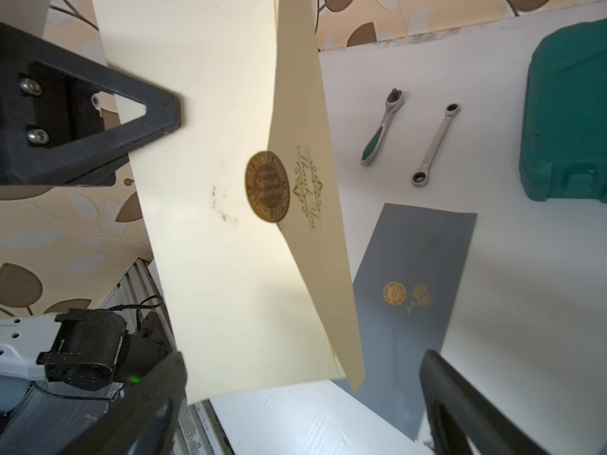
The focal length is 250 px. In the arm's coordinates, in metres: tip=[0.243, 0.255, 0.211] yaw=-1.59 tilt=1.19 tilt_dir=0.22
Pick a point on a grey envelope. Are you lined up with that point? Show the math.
Grey envelope: at (413, 261)
Where the gripper would land if lowered straight down: (413, 409)
Gap right in the image ≈ 0.034 m
Gap up in the image ≈ 0.133 m
Image right, in the arm's axes = (cos(yaw), sin(yaw)) = (cos(-1.59), sin(-1.59)) = (-0.019, -1.000)
Image up, in the arm's axes = (-sin(yaw), cos(yaw)) = (1.000, -0.019)
Move = gap right * image right + gap up * image up = 0.034 * (-0.019, -1.000) + 0.133 * (1.000, -0.019) = (0.132, -0.037) m
New position = tip + move = (0.243, 0.255) + (0.132, -0.037) = (0.375, 0.218) m
Length of the move = sqrt(0.132^2 + (-0.037)^2) = 0.137 m
Lined up (within 0.02 m)? 0.137 >= 0.02, so no
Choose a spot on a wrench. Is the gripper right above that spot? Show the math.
Wrench: at (421, 176)
Where the gripper would land if lowered straight down: (413, 409)
Gap right in the image ≈ 0.073 m
Gap up in the image ≈ 0.241 m
Image right, in the arm's axes = (cos(yaw), sin(yaw)) = (cos(-1.59), sin(-1.59)) = (-0.019, -1.000)
Image up, in the arm's axes = (-sin(yaw), cos(yaw)) = (1.000, -0.019)
Move = gap right * image right + gap up * image up = 0.073 * (-0.019, -1.000) + 0.241 * (1.000, -0.019) = (0.240, -0.078) m
New position = tip + move = (0.243, 0.255) + (0.240, -0.078) = (0.483, 0.177) m
Length of the move = sqrt(0.240^2 + (-0.078)^2) = 0.252 m
Lined up (within 0.02 m)? 0.252 >= 0.02, so no
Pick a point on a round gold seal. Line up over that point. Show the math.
Round gold seal: at (393, 292)
Where the gripper would land if lowered straight down: (413, 409)
Gap right in the image ≈ 0.005 m (as if seen from straight overhead; perspective puts the point's pixel left of the landing spot)
Gap up in the image ≈ 0.103 m
Image right, in the arm's axes = (cos(yaw), sin(yaw)) = (cos(-1.59), sin(-1.59)) = (-0.019, -1.000)
Image up, in the arm's axes = (-sin(yaw), cos(yaw)) = (1.000, -0.019)
Move = gap right * image right + gap up * image up = 0.005 * (-0.019, -1.000) + 0.103 * (1.000, -0.019) = (0.103, -0.007) m
New position = tip + move = (0.243, 0.255) + (0.103, -0.007) = (0.346, 0.248) m
Length of the move = sqrt(0.103^2 + (-0.007)^2) = 0.103 m
Lined up before moving (within 0.02 m)? 0.103 >= 0.02, so no
